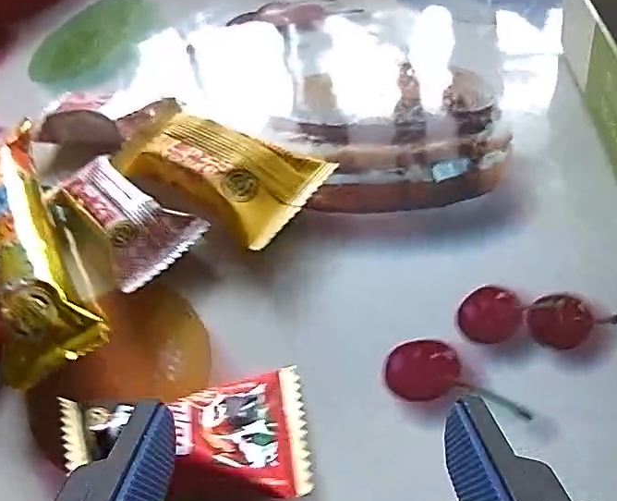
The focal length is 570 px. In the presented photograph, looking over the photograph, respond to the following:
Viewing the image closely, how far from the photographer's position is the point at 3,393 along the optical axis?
0.17 m

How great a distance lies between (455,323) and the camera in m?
0.15

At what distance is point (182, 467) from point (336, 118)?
0.462 ft

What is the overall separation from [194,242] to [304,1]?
167mm

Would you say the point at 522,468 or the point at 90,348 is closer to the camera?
the point at 522,468

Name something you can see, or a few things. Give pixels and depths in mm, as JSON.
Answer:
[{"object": "glossy food-printed tablecloth", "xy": [355, 280], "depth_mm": 169}, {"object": "red sawtooth-edged foil sachet", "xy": [242, 437], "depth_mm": 128}]

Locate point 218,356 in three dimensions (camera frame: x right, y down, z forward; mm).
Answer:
(-26, 31, 162)

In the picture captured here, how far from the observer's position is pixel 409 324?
0.16 m

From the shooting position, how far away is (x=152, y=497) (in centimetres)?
9.8

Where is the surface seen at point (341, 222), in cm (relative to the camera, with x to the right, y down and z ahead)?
(1.1, -0.9, 18.3)

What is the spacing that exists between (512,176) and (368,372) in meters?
0.08

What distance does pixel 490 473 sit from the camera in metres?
0.09

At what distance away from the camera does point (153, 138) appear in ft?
0.66

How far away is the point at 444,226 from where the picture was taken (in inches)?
6.89

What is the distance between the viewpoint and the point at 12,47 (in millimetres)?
320

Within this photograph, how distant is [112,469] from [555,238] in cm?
14.0

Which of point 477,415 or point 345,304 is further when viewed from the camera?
point 345,304

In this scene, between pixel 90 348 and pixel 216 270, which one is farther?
pixel 216 270
